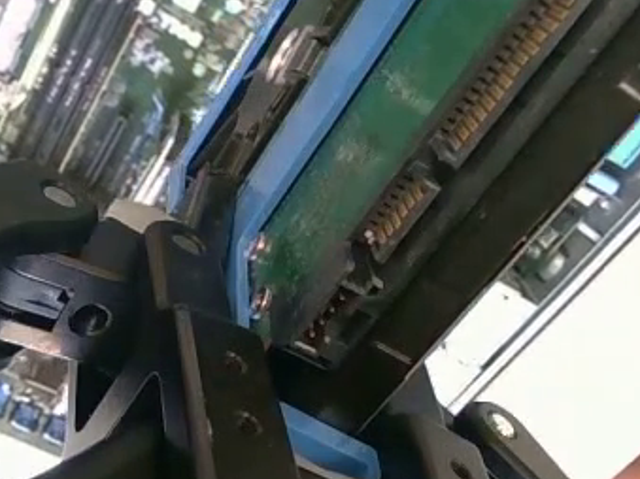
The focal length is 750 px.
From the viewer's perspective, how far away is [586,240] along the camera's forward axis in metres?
0.37

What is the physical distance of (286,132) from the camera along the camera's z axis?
0.444 ft

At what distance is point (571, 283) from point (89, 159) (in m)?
0.30

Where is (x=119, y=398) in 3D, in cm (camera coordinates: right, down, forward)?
(-2.7, 2.1, 9.8)

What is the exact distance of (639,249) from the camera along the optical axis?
575 mm

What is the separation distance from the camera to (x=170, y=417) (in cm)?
8.3

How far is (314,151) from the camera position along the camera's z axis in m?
0.12

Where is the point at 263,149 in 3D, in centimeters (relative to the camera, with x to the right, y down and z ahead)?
(-1.1, -1.7, 14.5)

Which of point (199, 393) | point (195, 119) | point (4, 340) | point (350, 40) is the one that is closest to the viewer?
point (199, 393)

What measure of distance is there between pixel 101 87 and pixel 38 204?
374mm

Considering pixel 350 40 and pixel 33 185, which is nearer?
pixel 33 185

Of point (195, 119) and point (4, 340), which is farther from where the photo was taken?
point (195, 119)

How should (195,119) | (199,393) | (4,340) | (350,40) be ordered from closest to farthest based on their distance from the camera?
(199,393) < (4,340) < (350,40) < (195,119)

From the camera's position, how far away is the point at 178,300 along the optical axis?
0.10 metres

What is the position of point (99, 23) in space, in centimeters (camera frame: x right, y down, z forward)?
(-13.1, -12.8, 43.4)

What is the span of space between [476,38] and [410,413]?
5.2cm

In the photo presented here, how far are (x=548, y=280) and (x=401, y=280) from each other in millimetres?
291

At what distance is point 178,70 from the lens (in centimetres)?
45.5

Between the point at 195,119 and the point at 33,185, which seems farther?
the point at 195,119

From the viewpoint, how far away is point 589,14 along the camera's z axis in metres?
0.09

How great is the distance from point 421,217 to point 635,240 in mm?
285

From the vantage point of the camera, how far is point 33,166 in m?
0.11

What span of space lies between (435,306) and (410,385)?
2.1cm
